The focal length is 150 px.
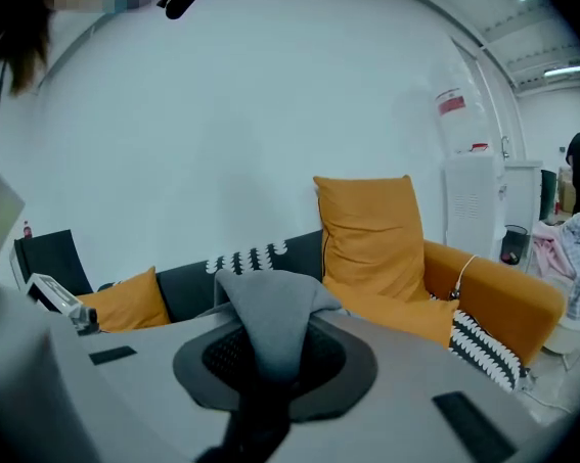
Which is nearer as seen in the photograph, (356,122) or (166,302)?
(166,302)

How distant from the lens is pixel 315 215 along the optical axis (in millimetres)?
569

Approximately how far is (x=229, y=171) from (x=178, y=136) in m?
0.26

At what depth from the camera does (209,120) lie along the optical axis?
45.3 cm

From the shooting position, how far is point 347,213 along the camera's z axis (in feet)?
1.49

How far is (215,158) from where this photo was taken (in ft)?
1.60

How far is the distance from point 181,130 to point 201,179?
0.22 m

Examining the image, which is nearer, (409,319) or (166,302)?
(409,319)

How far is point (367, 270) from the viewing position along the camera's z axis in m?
0.42

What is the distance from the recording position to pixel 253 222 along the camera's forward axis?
21.63 inches

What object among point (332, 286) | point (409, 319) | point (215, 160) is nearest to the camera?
point (409, 319)

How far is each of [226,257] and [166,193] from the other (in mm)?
341

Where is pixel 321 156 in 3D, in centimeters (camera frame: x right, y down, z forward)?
(11.7, -27.2, 53.2)

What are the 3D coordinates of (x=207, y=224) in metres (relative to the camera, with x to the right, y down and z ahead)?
(-0.305, -0.026, 0.529)

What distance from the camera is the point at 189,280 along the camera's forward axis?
0.49 meters

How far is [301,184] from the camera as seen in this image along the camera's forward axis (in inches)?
21.38

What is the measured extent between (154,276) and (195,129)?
574 millimetres

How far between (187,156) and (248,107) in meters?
0.28

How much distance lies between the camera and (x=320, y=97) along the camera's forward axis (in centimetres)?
48.3

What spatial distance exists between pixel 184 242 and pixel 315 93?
771 mm

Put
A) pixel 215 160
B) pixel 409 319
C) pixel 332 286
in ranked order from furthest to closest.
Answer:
1. pixel 215 160
2. pixel 332 286
3. pixel 409 319

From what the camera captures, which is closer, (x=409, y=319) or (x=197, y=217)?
(x=409, y=319)

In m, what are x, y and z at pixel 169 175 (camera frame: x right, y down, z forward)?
(-0.452, -0.212, 0.473)
